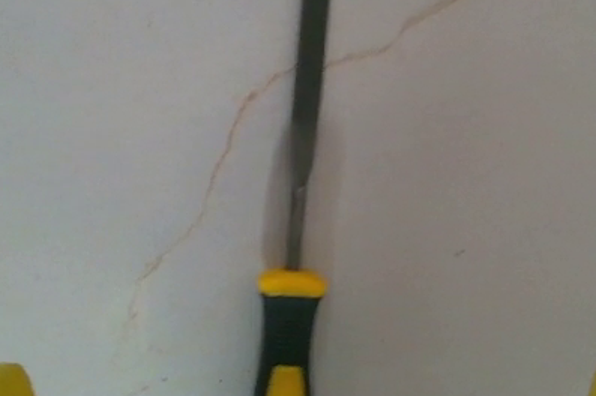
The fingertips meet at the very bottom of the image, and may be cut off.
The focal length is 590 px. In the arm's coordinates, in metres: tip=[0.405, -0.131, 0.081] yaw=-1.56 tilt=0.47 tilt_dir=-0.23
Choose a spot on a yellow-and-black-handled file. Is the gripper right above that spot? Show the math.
Yellow-and-black-handled file: at (293, 269)
Spot straight below the gripper: (286, 320)
Error right in the picture ≈ 0.003 m
Error up in the picture ≈ 0.011 m
Picture right, in the arm's axes = (cos(yaw), sin(yaw)) = (cos(-1.56), sin(-1.56)) = (0.011, -1.000)
Picture up, in the arm's axes = (-sin(yaw), cos(yaw)) = (1.000, 0.011)
Move = error right × picture right + error up × picture up = 0.003 × (0.011, -1.000) + 0.011 × (1.000, 0.011) = (0.011, -0.003) m
Target = tip + move = (0.405, -0.131) + (0.011, -0.003) = (0.416, -0.134) m
Length of the move = √(0.011² + (-0.003)²) = 0.011 m
Lined up (within 0.02 m)? 0.011 < 0.02, so yes
